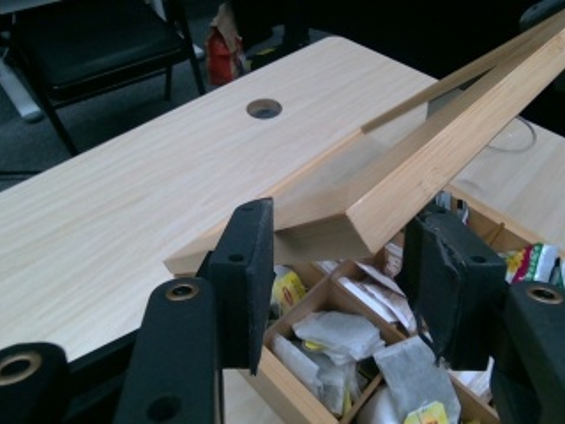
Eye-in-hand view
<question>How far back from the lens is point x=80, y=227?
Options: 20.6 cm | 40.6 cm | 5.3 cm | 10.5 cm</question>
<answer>40.6 cm</answer>
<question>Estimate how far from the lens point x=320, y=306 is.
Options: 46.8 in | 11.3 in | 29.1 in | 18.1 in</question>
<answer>11.3 in</answer>
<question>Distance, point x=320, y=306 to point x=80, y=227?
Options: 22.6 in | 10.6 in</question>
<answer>10.6 in</answer>
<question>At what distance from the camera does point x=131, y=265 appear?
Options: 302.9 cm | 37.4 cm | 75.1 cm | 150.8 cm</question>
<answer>37.4 cm</answer>
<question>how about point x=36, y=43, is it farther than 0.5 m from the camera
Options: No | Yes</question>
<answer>Yes</answer>
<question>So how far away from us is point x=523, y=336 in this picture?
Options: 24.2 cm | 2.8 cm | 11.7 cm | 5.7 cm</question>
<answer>5.7 cm</answer>
